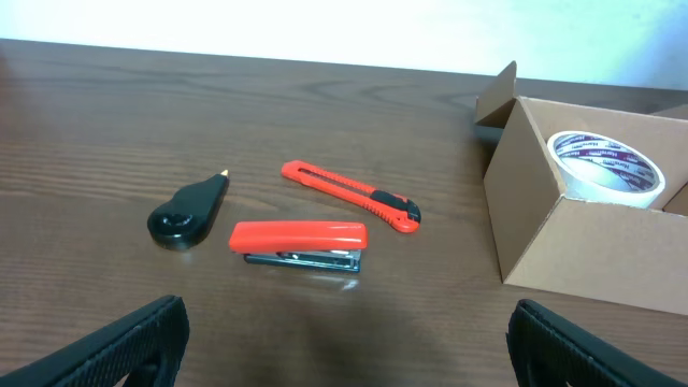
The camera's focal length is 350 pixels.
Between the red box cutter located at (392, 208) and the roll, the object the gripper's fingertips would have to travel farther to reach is the roll.
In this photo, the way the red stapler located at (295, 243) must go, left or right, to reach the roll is right.
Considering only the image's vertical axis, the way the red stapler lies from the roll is down.
